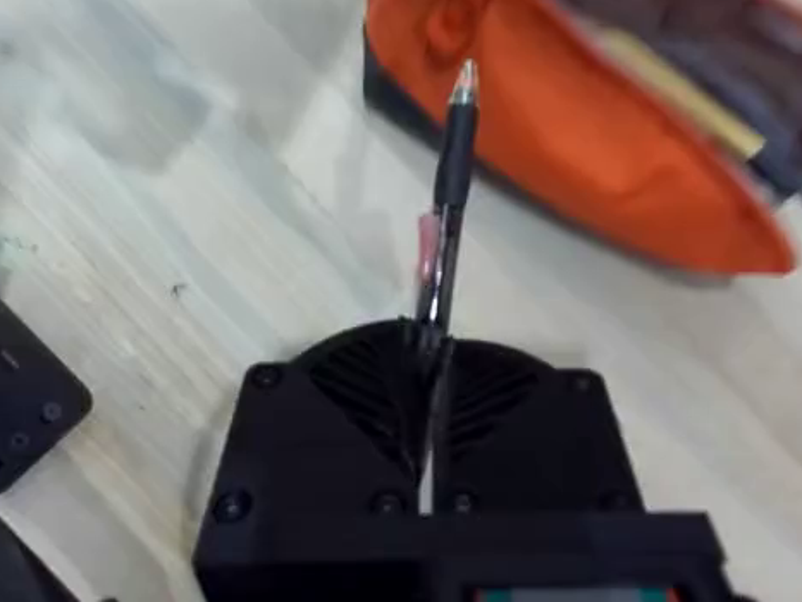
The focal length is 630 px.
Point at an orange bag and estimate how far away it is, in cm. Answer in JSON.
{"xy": [580, 138], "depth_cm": 28.2}
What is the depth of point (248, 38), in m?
0.33
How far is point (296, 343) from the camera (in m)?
0.33
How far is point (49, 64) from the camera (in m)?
0.32
